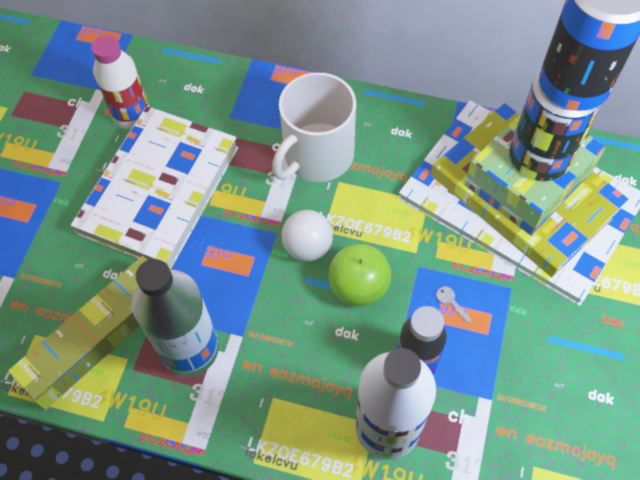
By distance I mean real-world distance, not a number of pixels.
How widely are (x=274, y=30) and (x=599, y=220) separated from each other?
738 millimetres

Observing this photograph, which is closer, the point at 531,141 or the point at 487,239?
the point at 531,141

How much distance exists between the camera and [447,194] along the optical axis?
90.6 centimetres

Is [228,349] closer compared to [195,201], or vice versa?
[228,349]

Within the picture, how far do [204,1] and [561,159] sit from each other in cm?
80.5

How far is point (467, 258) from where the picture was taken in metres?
0.88

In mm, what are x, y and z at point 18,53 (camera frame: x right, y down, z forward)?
(-397, -246, 1032)

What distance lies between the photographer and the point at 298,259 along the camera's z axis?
0.87 meters

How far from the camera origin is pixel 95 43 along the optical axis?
0.87m

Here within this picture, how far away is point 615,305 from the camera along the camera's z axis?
85.5 centimetres

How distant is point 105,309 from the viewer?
2.698 feet

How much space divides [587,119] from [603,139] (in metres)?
0.25

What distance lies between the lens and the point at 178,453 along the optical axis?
0.79 metres

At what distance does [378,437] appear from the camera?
71.3cm

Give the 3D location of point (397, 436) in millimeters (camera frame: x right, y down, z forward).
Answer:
(69, 174, 695)

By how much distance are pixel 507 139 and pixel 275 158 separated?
253 mm
